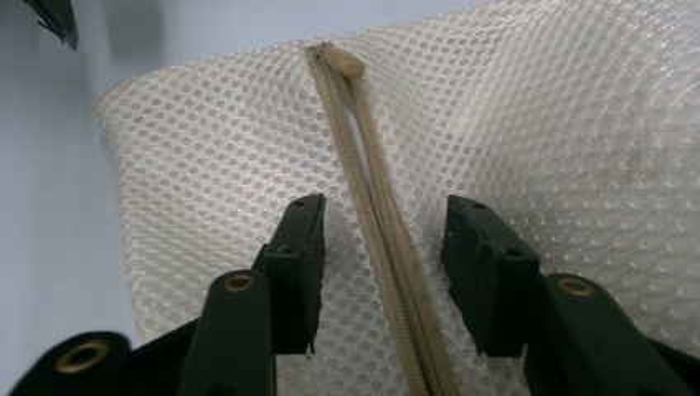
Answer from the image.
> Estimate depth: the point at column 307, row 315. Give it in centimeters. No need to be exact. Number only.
7
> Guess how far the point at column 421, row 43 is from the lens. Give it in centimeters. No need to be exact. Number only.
12
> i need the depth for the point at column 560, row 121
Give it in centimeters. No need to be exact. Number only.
10
